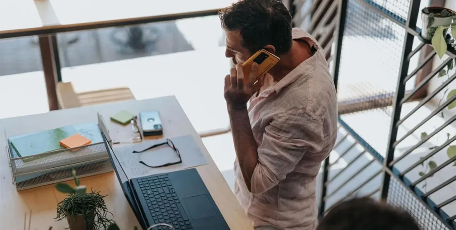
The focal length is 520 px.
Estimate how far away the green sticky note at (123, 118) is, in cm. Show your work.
Edge pixels: (110, 117), (135, 115)
Actual span ≈ 10.3 cm
Span in pixels = sqrt((135 - 110)^2 + (117 - 115)^2) = 25 px
Depth = focal length * actual span / span in pixels = 520 * 10.3 / 25 = 214.2 cm
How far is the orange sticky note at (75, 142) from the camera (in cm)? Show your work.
Edge pixels: (59, 142), (91, 141)
Actual span ≈ 11.2 cm
Span in pixels = sqrt((91 - 59)^2 + (142 - 141)^2) = 32 px
Depth = focal length * actual span / span in pixels = 520 * 11.2 / 32 = 182.0 cm
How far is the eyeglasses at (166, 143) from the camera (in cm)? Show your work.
Edge pixels: (139, 162), (178, 149)
Actual span ≈ 14.9 cm
Span in pixels = sqrt((178 - 139)^2 + (162 - 149)^2) = 41 px
Depth = focal length * actual span / span in pixels = 520 * 14.9 / 41 = 189.0 cm
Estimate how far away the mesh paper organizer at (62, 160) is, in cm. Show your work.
Edge pixels: (9, 165), (105, 145)
Actual span ≈ 32.4 cm
Span in pixels = sqrt((105 - 9)^2 + (165 - 145)^2) = 98 px
Depth = focal length * actual span / span in pixels = 520 * 32.4 / 98 = 171.9 cm
